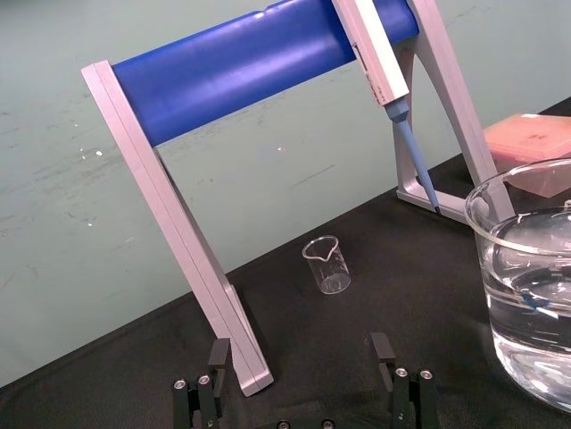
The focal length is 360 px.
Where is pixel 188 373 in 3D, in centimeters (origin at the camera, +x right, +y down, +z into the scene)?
(-9.8, 15.5, 34.5)

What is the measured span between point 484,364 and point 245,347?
17.9 centimetres

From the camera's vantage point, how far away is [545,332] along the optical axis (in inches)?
7.14

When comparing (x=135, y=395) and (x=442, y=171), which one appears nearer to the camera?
(x=135, y=395)

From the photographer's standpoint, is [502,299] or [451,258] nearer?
[502,299]

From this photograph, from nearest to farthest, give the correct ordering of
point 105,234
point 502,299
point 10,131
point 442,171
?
point 502,299, point 442,171, point 10,131, point 105,234

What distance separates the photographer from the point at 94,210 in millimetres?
669

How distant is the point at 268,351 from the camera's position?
33.4 centimetres

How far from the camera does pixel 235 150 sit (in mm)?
698

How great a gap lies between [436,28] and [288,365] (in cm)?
30.7

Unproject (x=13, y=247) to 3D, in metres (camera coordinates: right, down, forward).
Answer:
(-0.515, 0.061, 0.657)

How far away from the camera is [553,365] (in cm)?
19.5

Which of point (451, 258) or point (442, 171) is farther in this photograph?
point (442, 171)

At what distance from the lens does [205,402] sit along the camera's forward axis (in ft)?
0.491

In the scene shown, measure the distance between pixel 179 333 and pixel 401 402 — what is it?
31.5 cm

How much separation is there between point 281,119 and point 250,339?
497 mm

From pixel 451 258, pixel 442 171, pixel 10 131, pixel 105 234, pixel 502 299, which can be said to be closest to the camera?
pixel 502 299

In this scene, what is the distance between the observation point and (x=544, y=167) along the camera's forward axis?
0.672 ft

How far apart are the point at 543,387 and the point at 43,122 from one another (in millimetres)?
708

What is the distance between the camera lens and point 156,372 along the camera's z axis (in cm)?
35.9

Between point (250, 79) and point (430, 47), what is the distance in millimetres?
149

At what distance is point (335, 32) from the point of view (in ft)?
0.881

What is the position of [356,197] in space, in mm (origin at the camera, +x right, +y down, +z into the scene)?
(158, -41, 829)
